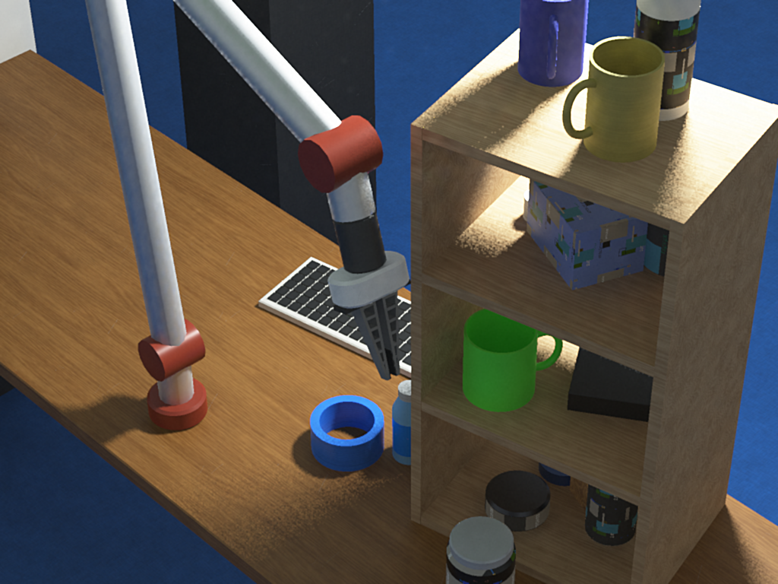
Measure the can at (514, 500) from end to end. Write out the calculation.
Real size ≈ 8.3 cm
Edges: (485, 498), (549, 503)
Apparent size = √((549 - 485)² + (503 - 498)²) = 64 px
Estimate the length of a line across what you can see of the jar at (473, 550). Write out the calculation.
Real size ≈ 8.2 cm
Edges: (447, 550), (515, 550)
Apparent size = 515 - 447 = 68 px
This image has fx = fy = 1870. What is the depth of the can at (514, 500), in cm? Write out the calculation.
Depth = focal length × real size / apparent size = 1870 × 8.3 / 64 = 242.5 cm
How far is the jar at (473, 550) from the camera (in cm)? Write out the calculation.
Depth = focal length × real size / apparent size = 1870 × 8.2 / 68 = 225.5 cm
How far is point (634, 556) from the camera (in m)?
2.261
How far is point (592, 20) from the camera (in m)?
4.707
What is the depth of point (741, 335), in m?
2.271
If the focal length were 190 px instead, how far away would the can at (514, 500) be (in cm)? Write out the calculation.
Depth = focal length × real size / apparent size = 190 × 8.3 / 64 = 24.6 cm
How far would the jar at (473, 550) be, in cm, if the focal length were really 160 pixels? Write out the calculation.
Depth = focal length × real size / apparent size = 160 × 8.2 / 68 = 19.3 cm
